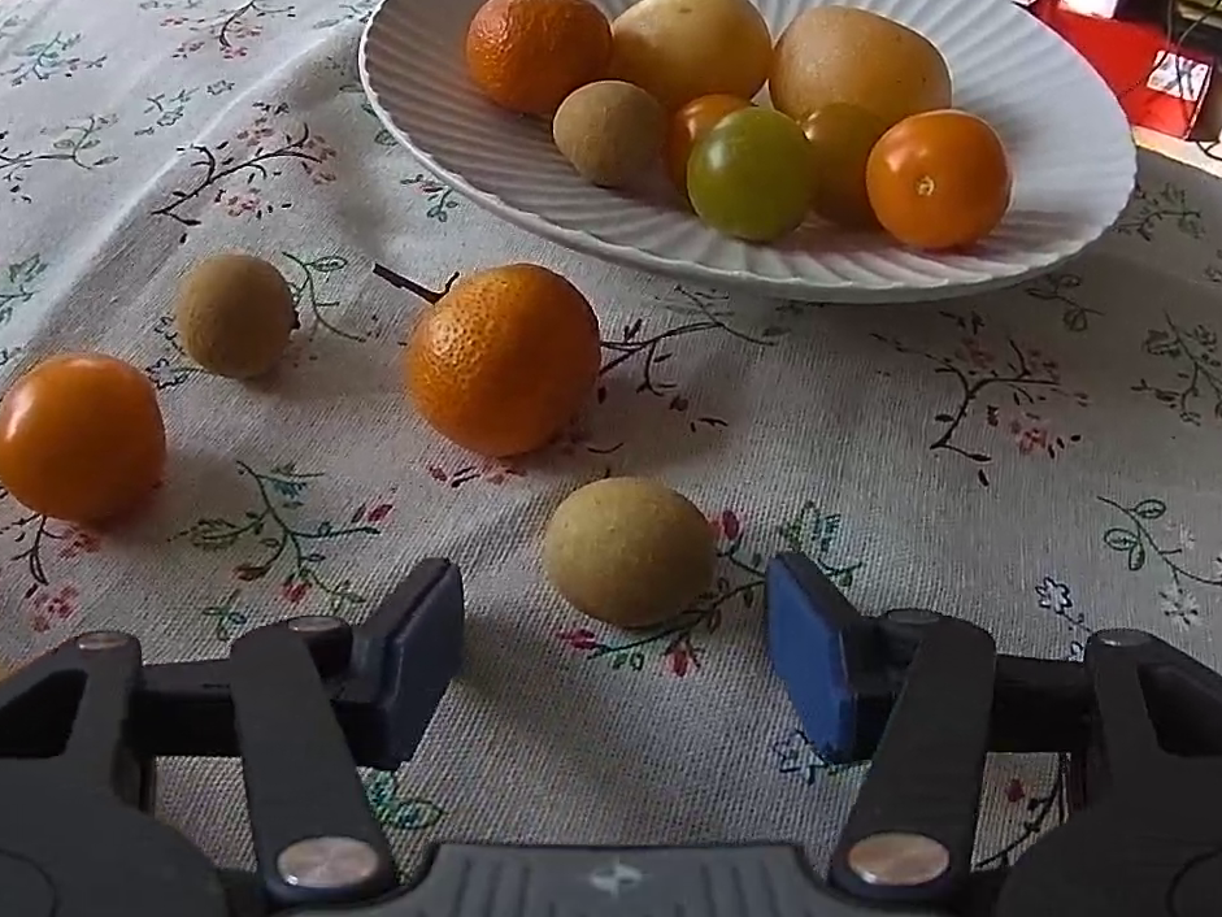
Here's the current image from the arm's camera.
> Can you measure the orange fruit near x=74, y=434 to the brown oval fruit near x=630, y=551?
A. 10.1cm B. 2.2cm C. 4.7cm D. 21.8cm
A.
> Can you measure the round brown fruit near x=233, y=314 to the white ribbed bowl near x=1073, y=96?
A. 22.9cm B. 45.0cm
A.
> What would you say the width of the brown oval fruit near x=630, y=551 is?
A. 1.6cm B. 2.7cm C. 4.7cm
B.
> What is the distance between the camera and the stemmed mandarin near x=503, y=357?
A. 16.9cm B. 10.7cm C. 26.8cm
A.
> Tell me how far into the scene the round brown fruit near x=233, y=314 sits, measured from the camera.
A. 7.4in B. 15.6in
A.
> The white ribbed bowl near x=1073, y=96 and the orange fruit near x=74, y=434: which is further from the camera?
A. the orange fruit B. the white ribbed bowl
B.
